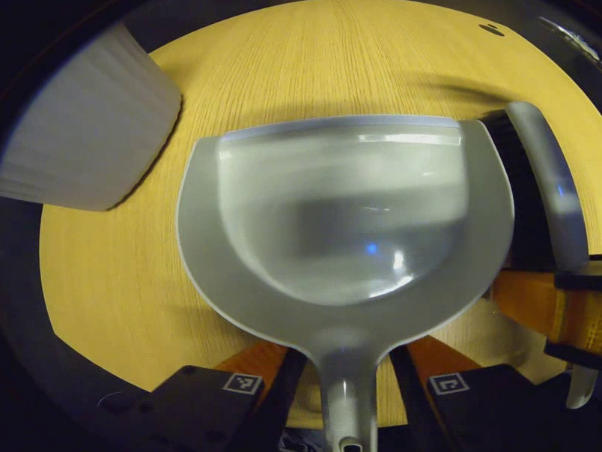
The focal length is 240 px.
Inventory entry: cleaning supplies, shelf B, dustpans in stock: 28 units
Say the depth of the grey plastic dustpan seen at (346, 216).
About 137 mm
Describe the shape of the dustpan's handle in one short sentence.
The handle is a narrow, roughly straight stem.
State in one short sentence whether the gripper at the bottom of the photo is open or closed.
The gripper looks partly open, with its two fingers on either side of the handle.
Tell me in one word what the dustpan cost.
Unknown
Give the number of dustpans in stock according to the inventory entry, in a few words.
28 units
